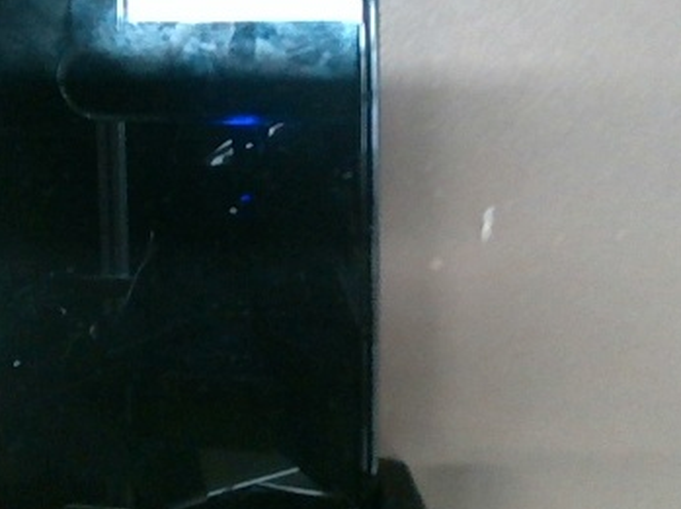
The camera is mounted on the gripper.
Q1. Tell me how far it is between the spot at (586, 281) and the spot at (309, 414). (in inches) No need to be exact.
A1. Around 2in.

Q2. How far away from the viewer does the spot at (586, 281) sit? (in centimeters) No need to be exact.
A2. I'd say 15cm.

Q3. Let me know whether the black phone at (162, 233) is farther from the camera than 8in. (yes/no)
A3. no

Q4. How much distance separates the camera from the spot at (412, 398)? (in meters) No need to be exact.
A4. Close to 0.15m.

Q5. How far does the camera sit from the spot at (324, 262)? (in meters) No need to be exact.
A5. 0.13m.

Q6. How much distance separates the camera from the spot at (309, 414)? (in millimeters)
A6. Close to 135mm.

